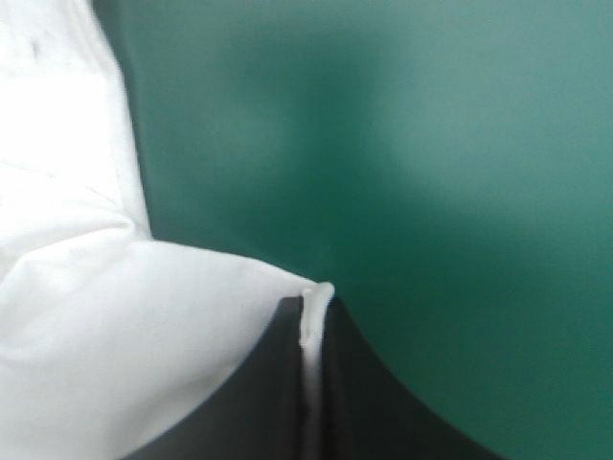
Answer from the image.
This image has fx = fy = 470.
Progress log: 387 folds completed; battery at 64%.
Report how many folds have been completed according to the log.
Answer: The log says 387 folds have been completed.
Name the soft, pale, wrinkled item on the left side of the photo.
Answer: a piece of cloth
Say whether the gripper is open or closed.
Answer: mostly closed
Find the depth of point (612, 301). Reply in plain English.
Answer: 11.4 cm.
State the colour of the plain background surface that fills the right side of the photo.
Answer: The background surface is dark green.
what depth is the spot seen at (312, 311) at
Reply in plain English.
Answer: The camera is 10.9 cm from the spot seen at (312, 311).
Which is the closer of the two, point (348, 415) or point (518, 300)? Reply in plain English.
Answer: It's point (348, 415).
